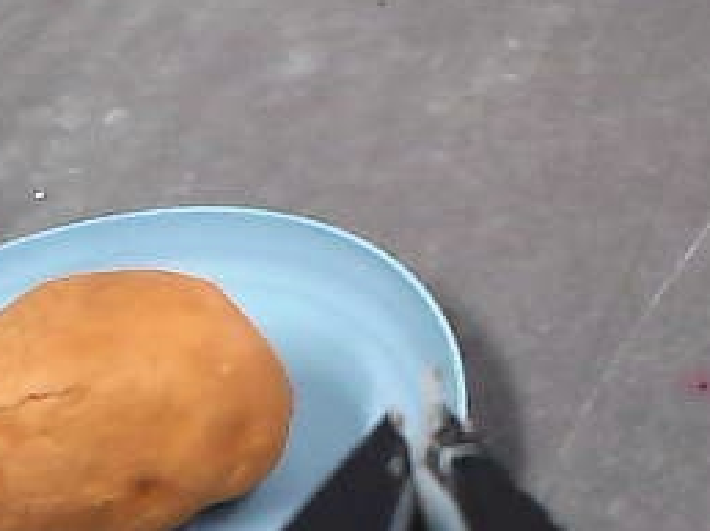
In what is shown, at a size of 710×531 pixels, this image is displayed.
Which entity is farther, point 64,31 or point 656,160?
point 64,31

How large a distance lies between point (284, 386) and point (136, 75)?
25.7 cm

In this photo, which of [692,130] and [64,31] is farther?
[64,31]

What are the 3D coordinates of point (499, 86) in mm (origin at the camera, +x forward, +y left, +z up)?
(438, -52, 64)

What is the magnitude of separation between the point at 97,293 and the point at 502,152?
165 millimetres

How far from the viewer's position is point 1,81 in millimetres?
530

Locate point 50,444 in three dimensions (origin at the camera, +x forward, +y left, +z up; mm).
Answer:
(261, 62, -36)

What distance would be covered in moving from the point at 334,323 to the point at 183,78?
20.0 centimetres

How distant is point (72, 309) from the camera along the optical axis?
0.278 meters

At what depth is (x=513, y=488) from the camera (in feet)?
0.360

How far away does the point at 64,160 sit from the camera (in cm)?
46.0

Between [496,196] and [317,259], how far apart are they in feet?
0.231

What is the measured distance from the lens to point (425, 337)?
1.002 feet

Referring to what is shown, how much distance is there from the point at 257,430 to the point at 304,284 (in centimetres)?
7.5

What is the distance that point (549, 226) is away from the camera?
14.31 inches

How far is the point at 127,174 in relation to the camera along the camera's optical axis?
1.452ft

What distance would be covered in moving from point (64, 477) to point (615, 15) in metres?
0.291

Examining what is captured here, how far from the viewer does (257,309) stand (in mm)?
344

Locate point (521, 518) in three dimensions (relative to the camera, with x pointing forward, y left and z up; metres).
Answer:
(0.103, -0.014, -0.021)

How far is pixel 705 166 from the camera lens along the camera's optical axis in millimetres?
371
